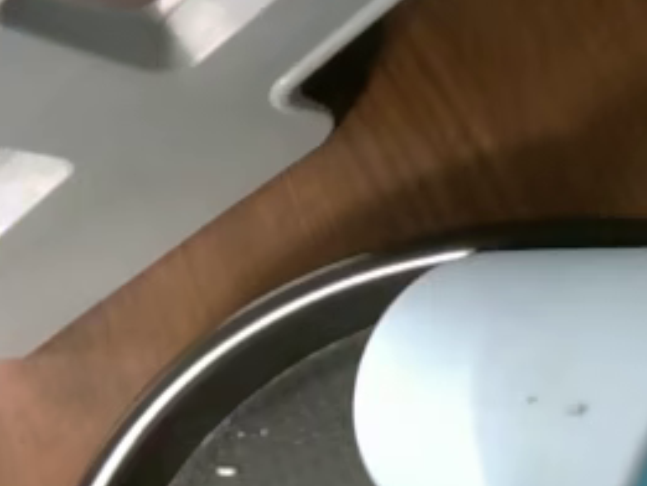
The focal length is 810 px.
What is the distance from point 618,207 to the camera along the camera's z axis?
0.575ft

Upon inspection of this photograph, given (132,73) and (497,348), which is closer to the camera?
(497,348)

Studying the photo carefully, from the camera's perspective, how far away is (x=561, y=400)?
0.090m

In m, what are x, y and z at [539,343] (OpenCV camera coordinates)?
(0.028, 0.013, 0.101)

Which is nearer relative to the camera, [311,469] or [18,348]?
[311,469]

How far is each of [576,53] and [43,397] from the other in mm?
212

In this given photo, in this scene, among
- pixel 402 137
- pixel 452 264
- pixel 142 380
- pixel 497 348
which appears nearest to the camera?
pixel 497 348

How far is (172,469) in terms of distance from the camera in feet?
0.796

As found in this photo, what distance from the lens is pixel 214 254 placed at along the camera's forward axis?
9.55 inches

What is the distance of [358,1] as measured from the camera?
165 millimetres

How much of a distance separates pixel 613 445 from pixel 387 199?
134 mm

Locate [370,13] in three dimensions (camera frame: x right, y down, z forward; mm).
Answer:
(10, -48, 169)

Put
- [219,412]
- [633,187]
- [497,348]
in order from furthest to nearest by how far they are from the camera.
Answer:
[219,412] → [633,187] → [497,348]

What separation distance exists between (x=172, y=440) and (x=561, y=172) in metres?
0.133

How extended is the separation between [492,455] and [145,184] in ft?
0.430

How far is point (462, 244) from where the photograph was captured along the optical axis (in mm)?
177

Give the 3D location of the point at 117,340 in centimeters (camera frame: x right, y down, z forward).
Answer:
(-6.5, 3.2, 26.7)

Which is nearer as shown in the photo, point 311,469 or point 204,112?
point 204,112

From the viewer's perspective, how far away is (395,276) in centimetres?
18.6

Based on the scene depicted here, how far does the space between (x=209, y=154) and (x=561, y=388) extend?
128 mm

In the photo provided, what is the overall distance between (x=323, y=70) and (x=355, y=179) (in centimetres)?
3.1

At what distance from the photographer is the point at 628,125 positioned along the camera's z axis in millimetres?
174

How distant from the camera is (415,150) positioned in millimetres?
204
